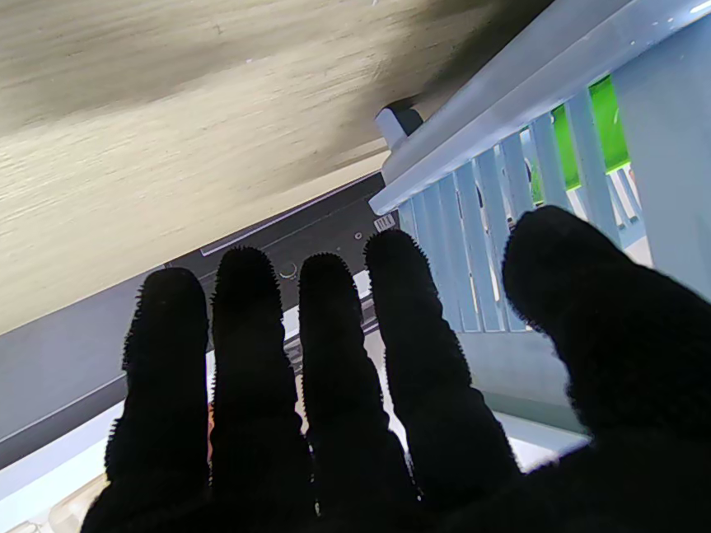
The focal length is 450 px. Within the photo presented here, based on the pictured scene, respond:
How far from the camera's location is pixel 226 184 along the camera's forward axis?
316 mm

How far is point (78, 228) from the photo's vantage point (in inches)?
10.10

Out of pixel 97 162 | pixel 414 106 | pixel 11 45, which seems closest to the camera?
pixel 11 45

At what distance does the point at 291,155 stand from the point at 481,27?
148 mm

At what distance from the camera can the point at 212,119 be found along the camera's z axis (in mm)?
210

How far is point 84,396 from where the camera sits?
1.563ft

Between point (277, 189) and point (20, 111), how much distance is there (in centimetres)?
26.7

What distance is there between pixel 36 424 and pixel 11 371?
2.41 inches

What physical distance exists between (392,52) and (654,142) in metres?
0.141

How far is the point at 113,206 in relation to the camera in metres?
0.252

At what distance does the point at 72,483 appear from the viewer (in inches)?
17.51

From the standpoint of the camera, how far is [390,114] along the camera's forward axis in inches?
12.74

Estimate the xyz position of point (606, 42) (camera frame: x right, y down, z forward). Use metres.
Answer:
(0.078, -0.070, 0.143)

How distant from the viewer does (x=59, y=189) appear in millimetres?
199

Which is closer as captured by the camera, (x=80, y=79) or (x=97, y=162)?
(x=80, y=79)

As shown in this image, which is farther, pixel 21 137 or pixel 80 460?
pixel 80 460

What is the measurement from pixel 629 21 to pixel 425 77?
0.185 meters

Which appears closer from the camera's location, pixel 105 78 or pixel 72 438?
pixel 105 78

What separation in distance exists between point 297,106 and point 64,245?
0.169 m

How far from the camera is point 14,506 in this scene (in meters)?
0.419

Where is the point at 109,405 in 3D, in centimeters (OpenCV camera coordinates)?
(-27.2, 15.4, 48.5)

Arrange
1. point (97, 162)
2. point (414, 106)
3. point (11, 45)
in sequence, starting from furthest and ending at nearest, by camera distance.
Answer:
point (414, 106) → point (97, 162) → point (11, 45)

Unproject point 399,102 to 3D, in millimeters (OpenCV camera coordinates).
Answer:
(32, -120, 332)
